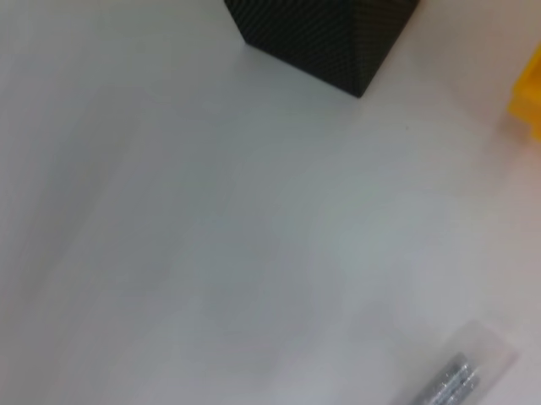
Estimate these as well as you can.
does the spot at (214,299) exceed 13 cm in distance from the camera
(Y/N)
Y
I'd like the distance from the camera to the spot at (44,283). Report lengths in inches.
~10.8 in
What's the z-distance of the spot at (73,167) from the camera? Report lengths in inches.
~11.1 in
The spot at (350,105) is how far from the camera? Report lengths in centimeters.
~25.9 cm
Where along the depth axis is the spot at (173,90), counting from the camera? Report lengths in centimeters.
~27.9 cm
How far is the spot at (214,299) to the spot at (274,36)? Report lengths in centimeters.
~13.1 cm
